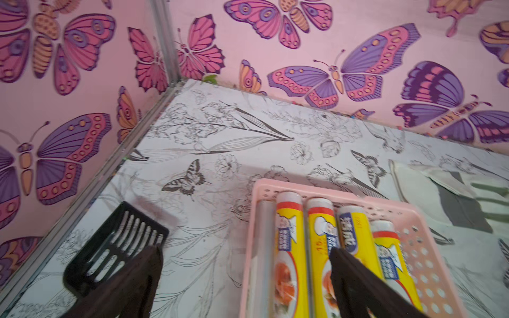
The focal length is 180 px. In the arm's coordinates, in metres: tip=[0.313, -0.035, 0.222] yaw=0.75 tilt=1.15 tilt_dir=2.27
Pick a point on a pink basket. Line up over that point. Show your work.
Pink basket: pixel (435, 287)
Going straight down, the gripper lands at: (231, 290)
Error right in the picture ≈ 0.255 m
Error up in the picture ≈ 0.000 m
Picture right, in the arm's axes = (cos(yaw), sin(yaw)) = (cos(0.75), sin(0.75)) = (0.732, 0.682)
Picture up, in the arm's axes = (-sin(yaw), cos(yaw)) = (-0.682, 0.732)
Move = error right × picture right + error up × picture up = 0.255 × (0.732, 0.682) + 0.000 × (-0.682, 0.732) = (0.187, 0.174) m
Target = tip + move = (0.313, -0.035) + (0.187, 0.174) = (0.500, 0.139) m
Length of the move = √(0.187² + 0.174²) = 0.255 m
Lined up before moving (within 0.02 m)? 0.255 ≥ 0.02, so no
